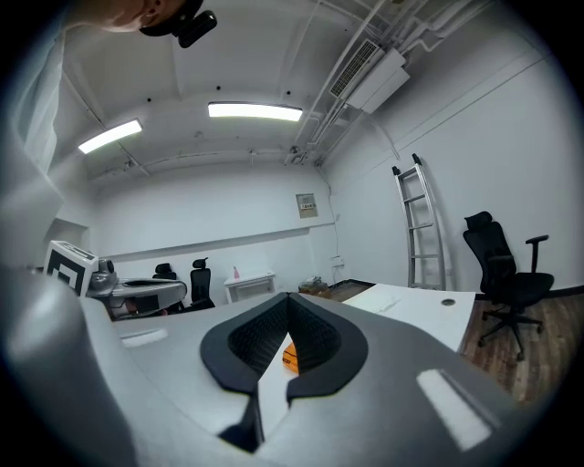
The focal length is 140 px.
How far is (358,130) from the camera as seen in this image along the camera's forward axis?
1854 mm

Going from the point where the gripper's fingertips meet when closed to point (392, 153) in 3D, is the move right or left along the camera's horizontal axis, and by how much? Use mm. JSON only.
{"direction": "right", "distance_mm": 1368}

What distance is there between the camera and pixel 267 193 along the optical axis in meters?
2.503

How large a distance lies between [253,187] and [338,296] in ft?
8.154

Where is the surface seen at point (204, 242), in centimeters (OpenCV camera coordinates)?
(-145.1, 22.4, 204.6)

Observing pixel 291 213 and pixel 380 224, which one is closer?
pixel 380 224

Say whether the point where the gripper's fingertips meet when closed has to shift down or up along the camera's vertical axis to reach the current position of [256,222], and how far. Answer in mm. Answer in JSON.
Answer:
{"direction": "up", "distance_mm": 171}

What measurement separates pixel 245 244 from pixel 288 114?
6.776ft

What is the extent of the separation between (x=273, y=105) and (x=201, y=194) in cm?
183.2

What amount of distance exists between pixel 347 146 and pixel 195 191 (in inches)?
111.34

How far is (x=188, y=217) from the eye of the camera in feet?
6.569

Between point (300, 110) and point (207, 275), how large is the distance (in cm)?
243.9

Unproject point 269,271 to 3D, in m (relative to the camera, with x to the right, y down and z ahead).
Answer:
(-0.376, 0.712, 2.209)

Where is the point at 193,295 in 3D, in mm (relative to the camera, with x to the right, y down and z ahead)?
(-1426, 978, 1620)

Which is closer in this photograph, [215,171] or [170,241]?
[170,241]

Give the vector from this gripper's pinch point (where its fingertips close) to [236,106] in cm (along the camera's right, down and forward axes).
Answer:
(-58.7, -137.0, 100.9)

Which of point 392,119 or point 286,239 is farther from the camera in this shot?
point 286,239

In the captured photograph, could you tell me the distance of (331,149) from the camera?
243.7 centimetres

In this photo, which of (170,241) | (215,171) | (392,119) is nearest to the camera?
(392,119)

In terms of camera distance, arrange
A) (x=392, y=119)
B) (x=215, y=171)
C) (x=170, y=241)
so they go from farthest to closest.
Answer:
(x=215, y=171), (x=170, y=241), (x=392, y=119)

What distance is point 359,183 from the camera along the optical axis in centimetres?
210.0

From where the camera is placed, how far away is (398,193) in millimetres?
1525

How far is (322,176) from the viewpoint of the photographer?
293.5 cm

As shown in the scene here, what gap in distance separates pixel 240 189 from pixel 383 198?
236.5 cm

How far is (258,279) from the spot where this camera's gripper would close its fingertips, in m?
1.928

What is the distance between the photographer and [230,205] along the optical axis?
2260mm

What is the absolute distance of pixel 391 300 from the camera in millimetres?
511
